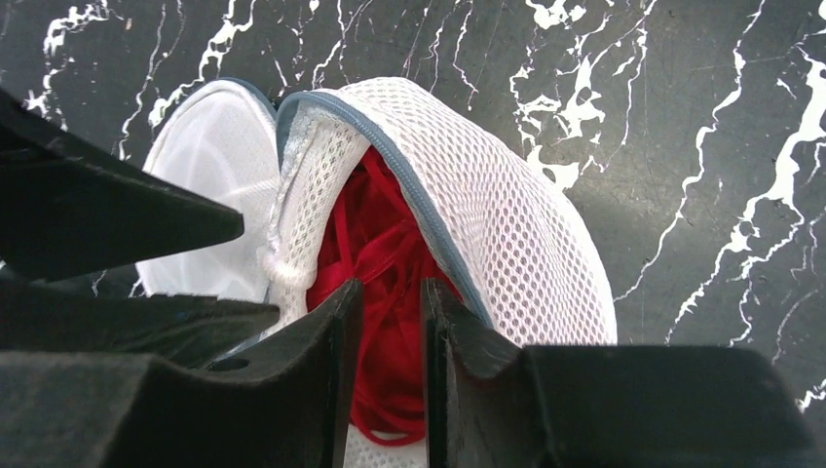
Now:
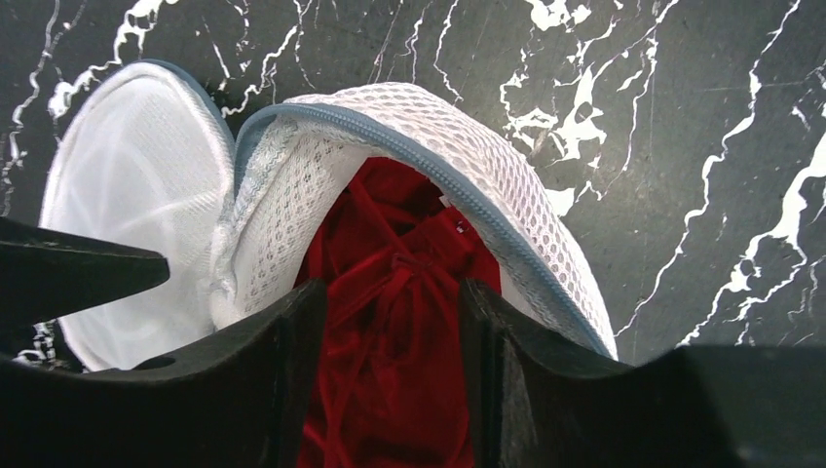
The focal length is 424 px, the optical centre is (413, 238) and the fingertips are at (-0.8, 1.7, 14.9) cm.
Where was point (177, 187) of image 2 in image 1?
[245, 176]
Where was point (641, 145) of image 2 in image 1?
[637, 121]
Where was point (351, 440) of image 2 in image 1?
[374, 379]
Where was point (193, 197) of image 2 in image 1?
[256, 183]
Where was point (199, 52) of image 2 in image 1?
[263, 67]
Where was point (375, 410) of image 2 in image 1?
[397, 356]
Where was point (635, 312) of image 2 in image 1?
[641, 273]
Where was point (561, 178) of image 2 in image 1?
[566, 154]
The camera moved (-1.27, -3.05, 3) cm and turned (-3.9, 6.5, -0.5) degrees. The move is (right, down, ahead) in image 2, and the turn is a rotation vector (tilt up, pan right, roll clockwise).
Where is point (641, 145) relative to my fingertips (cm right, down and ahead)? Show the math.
Same point in image 1: (637, 121)
Lens distortion: small
Without the rotation = (637, 121) rotated by (3.9, -6.5, 0.5) degrees = (584, 98)
Parallax in x = 584 - 641 = -57 px
Pixels from centre = 584 - 413 = 171 px
Depth = (focal length × move right - pixels from centre × move ahead) / parallax = (424 × (-1.27) - 171 × 3) / (-57) = (-538.48 - 513) / (-57) = -1051.48 / (-57) = 18.4 cm
Right of the camera = (x - centre x) × depth / focal length = (641 - 413) × 18.4 / 424 = 9.9 cm
Down from the camera = (y - centre y) × depth / focal length = (145 - 238) × 18.4 / 424 = -4.0 cm
From the fingertips = (right, down, depth) - fingertips = (9.9, -4.0, 18.4) - (-0.8, 1.7, 14.9) = (10.7, -5.7, 3.5) cm
Would the fingertips close on that exact spot? no
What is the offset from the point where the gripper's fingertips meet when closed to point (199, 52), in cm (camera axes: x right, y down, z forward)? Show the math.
Same point in image 1: (263, 67)
Lens distortion: small
Without the rotation = (263, 67) rotated by (3.9, -6.5, 0.5) degrees = (202, 21)
Parallax in y = 21 - 52 = -31 px
Pixels from centre = 21 - 238 = -217 px
Depth = (focal length × move down - pixels from centre × move ahead) / parallax = (424 × (-3.05) - (-217) × 3) / (-31) = (-1293.2 - (-651)) / (-31) = -642.2 / (-31) = 20.7 cm
Right of the camera ≈ -10.6 cm
Down from the camera ≈ -9.2 cm
From the fingertips = (right, down, depth) - fingertips = (-10.6, -9.2, 20.7) - (-0.8, 1.7, 14.9) = (-9.8, -10.9, 5.8) cm
Would the fingertips close on that exact spot? no
